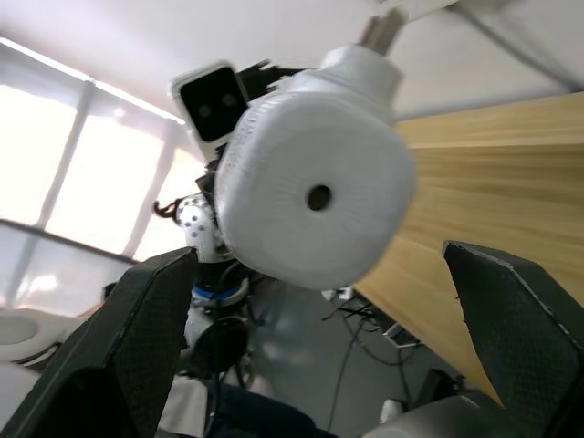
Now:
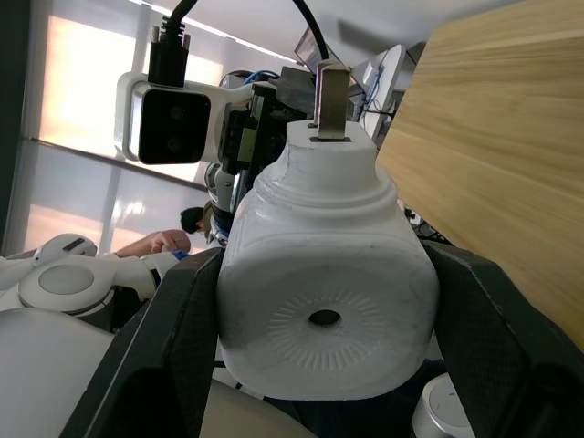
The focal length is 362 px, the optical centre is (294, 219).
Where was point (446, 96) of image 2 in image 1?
hidden
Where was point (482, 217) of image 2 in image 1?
[403, 284]
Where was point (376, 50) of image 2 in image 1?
hidden
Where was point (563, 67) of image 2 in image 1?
[453, 166]
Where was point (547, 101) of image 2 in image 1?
[445, 191]
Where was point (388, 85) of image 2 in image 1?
hidden
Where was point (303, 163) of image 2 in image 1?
moved
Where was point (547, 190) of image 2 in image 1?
hidden
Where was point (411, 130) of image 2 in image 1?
hidden
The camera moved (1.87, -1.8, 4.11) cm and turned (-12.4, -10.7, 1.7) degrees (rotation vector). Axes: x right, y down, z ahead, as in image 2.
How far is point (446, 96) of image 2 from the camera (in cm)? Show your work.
Same point in image 1: hidden, so can't triangulate
Depth by eye ≈ 52.7 cm
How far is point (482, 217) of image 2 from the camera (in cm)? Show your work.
Same point in image 1: (403, 284)
Lens distortion: small
Corrected for the turn = (403, 284) rotated by (12.4, 10.7, -1.7) degrees = (481, 202)
Disparity in y = 202 − 217 = -15 px
Pixels from centre = 202 − 219 = -17 px
Depth = (focal length × move down − pixels from centre × move ahead) / disparity = (362 × (-1.8) − (-17) × 4.11) / (-15) = (-651.6 − (-69.87)) / (-15) = -581.73 / (-15) = 38.8 cm
